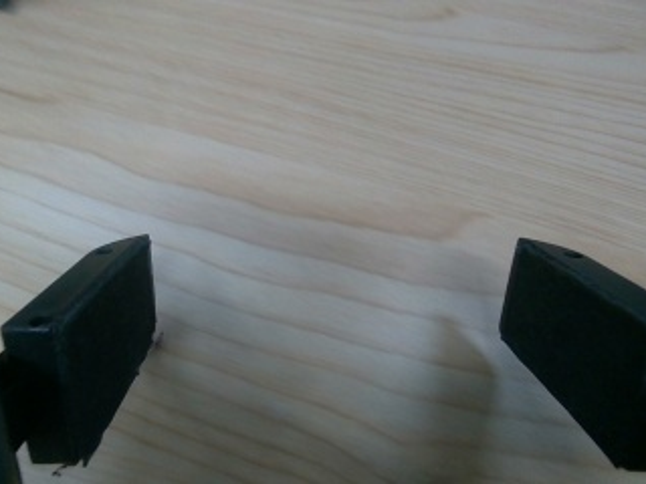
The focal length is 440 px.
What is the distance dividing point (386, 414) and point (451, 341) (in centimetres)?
2.5

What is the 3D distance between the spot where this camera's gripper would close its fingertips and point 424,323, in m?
0.030

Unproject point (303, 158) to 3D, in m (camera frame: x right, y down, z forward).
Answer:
(-0.006, -0.026, 0.134)

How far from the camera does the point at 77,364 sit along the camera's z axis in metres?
0.061

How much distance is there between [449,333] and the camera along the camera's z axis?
11.3 centimetres

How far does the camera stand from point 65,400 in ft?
0.194

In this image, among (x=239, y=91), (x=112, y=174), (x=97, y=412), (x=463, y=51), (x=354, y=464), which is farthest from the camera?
(x=463, y=51)

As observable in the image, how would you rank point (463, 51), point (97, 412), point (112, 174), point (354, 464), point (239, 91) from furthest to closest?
point (463, 51), point (239, 91), point (112, 174), point (354, 464), point (97, 412)

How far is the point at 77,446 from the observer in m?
0.062

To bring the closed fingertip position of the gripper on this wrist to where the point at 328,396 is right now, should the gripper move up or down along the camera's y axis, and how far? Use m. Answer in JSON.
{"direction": "down", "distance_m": 0.029}

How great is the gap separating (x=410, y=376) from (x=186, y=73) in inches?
4.67

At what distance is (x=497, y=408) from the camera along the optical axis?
0.105m

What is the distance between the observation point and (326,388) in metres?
0.102

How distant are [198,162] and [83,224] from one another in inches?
1.45

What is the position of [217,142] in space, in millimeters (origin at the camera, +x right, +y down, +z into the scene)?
(-33, -31, 133)

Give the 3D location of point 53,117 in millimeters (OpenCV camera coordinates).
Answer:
(-85, -39, 130)

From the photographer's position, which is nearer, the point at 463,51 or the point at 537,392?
the point at 537,392

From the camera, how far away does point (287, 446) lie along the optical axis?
95mm

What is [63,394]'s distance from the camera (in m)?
0.059

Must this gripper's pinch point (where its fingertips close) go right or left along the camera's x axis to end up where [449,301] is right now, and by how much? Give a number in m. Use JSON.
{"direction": "right", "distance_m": 0.034}

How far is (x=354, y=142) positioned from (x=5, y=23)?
134mm

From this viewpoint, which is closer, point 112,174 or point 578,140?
point 112,174

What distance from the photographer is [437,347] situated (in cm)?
11.1

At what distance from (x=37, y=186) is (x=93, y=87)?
4.1 centimetres

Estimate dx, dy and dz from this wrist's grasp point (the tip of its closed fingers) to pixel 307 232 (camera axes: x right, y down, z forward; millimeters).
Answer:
(-3, -9, 9)
